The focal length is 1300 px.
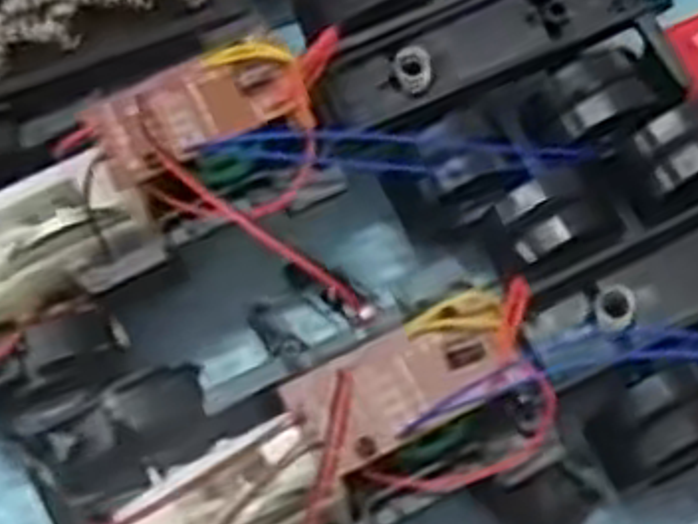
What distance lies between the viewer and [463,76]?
318 millimetres

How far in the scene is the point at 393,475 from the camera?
26.4 centimetres

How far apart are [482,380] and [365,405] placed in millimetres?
24

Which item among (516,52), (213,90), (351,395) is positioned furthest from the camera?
(516,52)

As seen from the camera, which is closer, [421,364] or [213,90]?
[421,364]

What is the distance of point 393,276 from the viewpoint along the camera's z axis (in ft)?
1.08

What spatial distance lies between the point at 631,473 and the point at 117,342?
0.12 m

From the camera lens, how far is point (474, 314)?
0.27 m

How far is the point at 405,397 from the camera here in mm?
259

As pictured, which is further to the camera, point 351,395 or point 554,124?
point 554,124

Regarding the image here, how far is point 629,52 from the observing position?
1.034ft

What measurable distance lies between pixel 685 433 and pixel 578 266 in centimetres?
4.7

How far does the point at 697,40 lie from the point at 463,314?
114 millimetres

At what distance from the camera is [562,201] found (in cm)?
30.2

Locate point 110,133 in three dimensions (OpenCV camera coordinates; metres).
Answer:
(-0.052, -0.028, 0.287)

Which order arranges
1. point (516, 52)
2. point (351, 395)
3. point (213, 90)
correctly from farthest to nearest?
point (516, 52) → point (213, 90) → point (351, 395)

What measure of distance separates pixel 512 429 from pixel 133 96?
11.0 centimetres

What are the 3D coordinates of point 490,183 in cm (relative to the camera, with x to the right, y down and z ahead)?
(3.4, -1.9, 30.8)

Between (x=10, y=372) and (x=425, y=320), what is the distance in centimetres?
9.3

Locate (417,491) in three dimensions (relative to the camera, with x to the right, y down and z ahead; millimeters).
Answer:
(14, 47, 265)

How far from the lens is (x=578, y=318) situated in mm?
290

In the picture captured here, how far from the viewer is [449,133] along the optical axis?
0.31 m

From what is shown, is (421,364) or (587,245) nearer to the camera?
(421,364)
